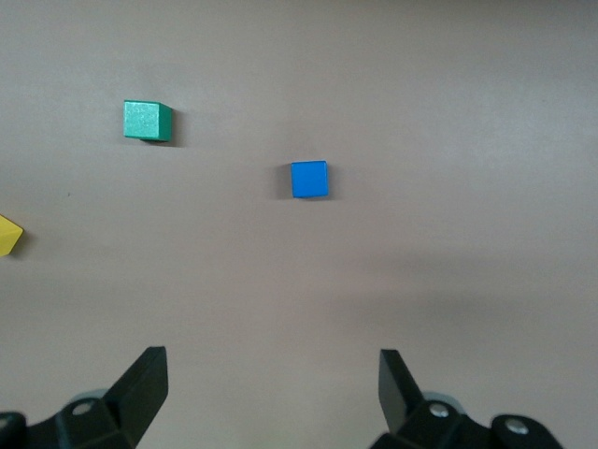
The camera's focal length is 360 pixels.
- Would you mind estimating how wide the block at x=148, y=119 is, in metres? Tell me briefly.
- The span of the block at x=148, y=119 from edge to edge is 0.063 metres.
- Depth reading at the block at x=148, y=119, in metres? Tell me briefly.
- Along the camera's viewing axis, the block at x=148, y=119 is 0.488 metres out.
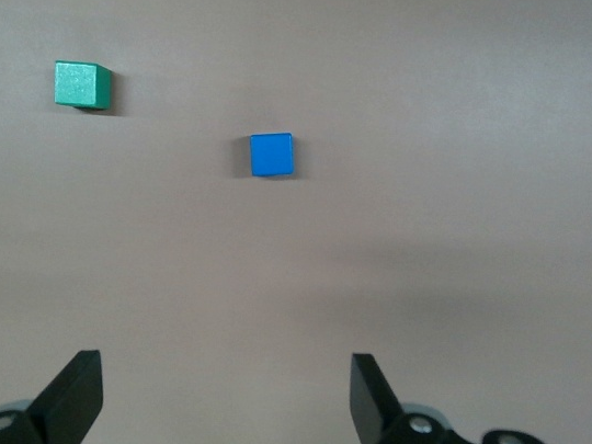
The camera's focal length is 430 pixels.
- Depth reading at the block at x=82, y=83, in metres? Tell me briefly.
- Along the camera's viewing axis, the block at x=82, y=83 is 0.489 metres out.
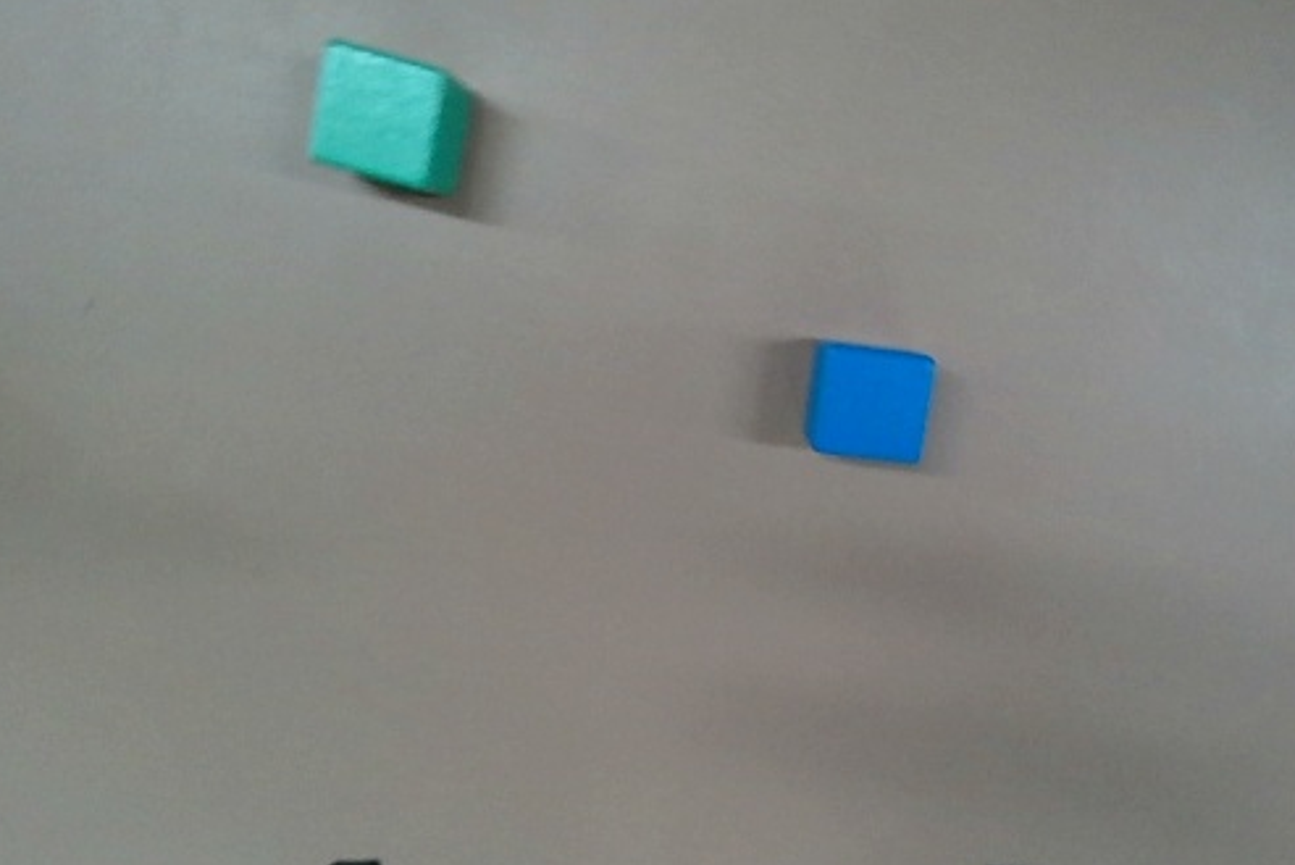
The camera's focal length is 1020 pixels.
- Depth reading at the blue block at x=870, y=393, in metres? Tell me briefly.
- Along the camera's viewing axis, the blue block at x=870, y=393 is 0.460 metres out.
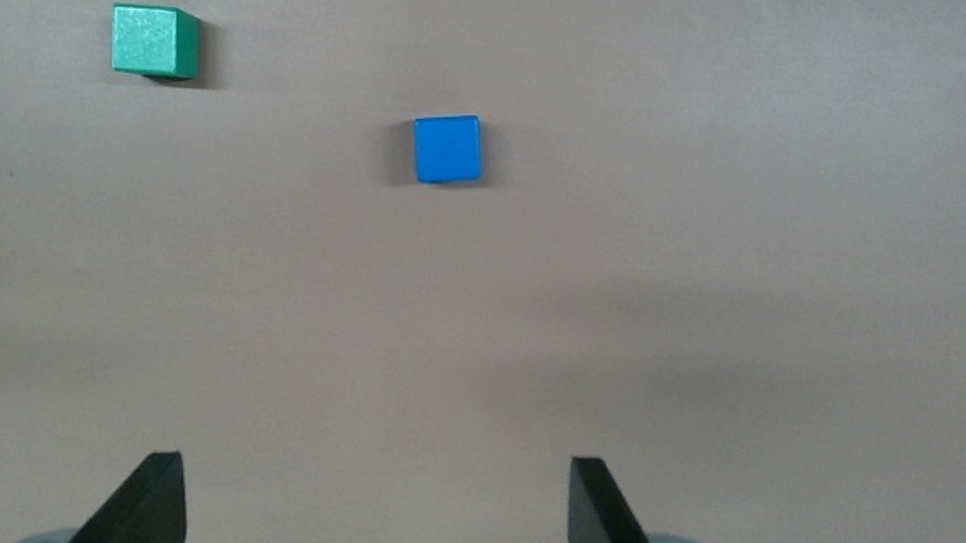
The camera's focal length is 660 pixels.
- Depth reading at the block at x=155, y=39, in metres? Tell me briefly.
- Along the camera's viewing axis, the block at x=155, y=39 is 0.489 metres out.
